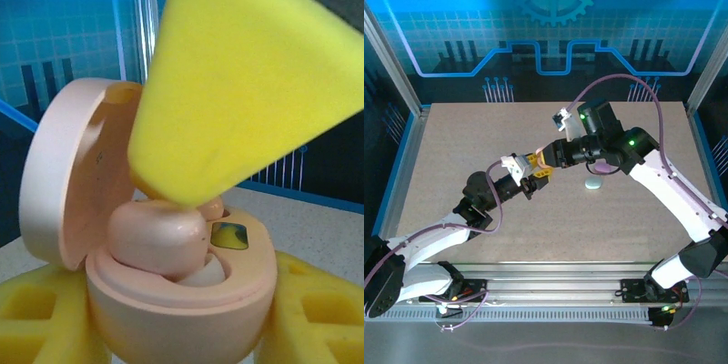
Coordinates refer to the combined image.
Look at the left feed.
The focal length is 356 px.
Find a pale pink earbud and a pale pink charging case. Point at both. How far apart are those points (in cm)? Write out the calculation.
Pale pink earbud: at (154, 237), depth ~ 6.7 cm
Pale pink charging case: at (178, 305), depth ~ 6.3 cm
Offset in the image plane ~ 1.2 cm
Depth offset = 6.7 - 6.3 = 0.4 cm
Total distance = sqrt(offset in the image plane**2 + depth offset**2) = sqrt(1.2**2 + 0.4**2) = 1.3 cm
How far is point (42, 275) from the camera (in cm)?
8.1
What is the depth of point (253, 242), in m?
0.081
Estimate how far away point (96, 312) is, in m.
0.071
